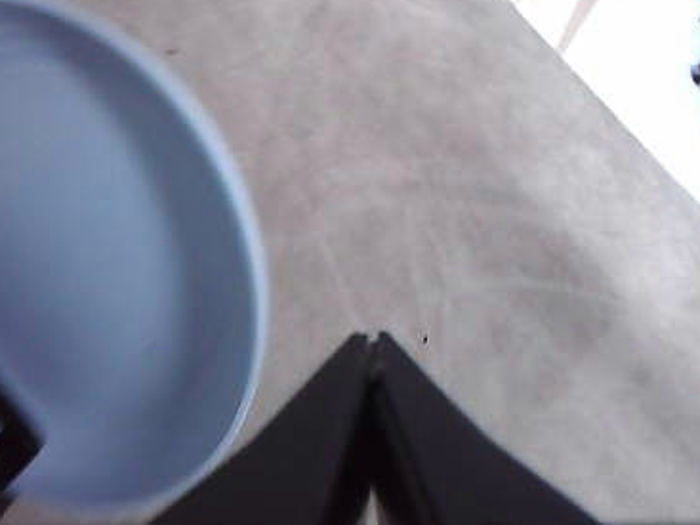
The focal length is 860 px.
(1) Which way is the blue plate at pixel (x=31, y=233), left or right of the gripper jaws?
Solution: left
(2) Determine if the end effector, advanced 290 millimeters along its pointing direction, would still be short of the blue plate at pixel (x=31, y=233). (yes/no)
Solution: No
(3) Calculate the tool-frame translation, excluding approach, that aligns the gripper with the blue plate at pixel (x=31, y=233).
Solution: 135 millimeters left; 67 millimeters down
